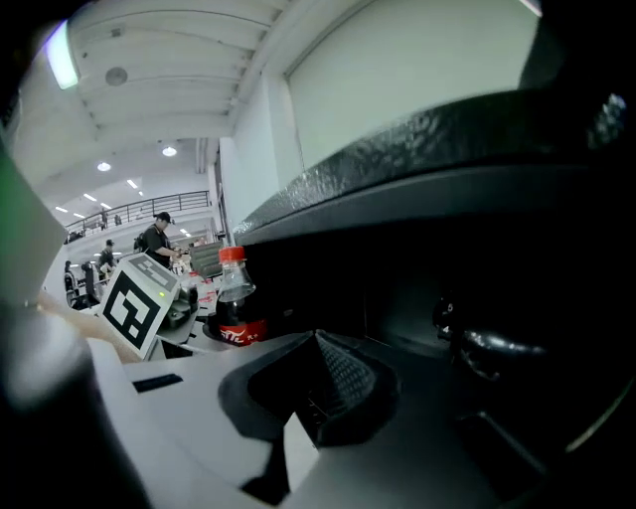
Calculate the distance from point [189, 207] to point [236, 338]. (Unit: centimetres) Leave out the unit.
696.5

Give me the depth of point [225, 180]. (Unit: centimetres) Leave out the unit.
231.3

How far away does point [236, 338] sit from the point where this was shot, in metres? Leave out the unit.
0.146

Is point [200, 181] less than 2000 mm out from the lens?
no

